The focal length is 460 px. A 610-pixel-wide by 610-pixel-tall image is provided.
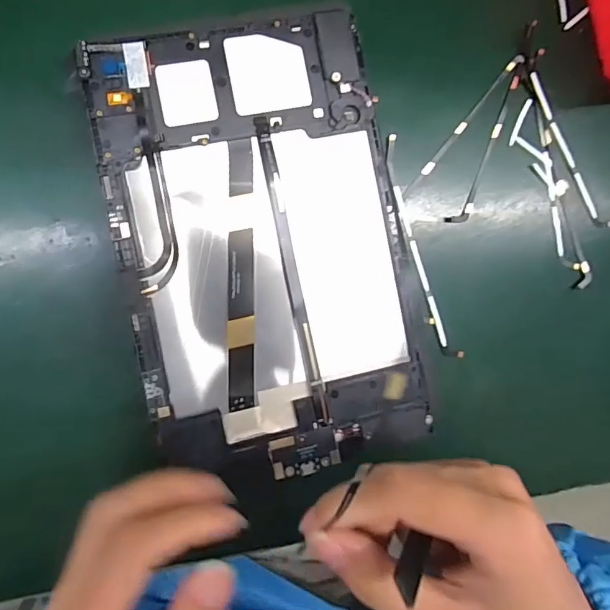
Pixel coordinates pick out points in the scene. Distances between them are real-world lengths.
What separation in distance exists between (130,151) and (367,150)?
128 mm

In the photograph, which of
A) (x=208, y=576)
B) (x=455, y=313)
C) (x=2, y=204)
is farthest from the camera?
(x=455, y=313)

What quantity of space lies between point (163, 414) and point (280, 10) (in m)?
0.223

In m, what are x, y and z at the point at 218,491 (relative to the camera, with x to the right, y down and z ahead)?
(-0.038, 0.078, 0.207)

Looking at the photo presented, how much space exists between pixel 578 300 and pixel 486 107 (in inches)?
5.52

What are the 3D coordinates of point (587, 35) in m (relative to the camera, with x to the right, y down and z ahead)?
(0.188, -0.182, 0.304)

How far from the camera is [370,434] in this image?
264 mm

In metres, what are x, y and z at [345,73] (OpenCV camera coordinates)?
(0.021, -0.127, 0.240)

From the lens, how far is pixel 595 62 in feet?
1.007

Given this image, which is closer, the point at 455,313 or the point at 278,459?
the point at 278,459

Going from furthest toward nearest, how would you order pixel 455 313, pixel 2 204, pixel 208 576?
1. pixel 455 313
2. pixel 2 204
3. pixel 208 576

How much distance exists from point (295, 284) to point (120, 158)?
0.111m

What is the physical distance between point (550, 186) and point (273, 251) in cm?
19.4

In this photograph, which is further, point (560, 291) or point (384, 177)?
point (560, 291)

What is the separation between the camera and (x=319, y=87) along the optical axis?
0.788 feet

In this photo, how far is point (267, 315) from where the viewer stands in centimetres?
24.8

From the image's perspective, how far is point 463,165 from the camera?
11.51 inches

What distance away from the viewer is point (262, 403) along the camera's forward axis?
0.831 feet

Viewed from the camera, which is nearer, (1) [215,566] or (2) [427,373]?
(1) [215,566]

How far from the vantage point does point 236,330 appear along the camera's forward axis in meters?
0.243

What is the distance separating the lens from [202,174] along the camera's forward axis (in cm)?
25.2

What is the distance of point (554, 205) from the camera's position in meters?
0.309

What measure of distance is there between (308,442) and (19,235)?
20.4 centimetres
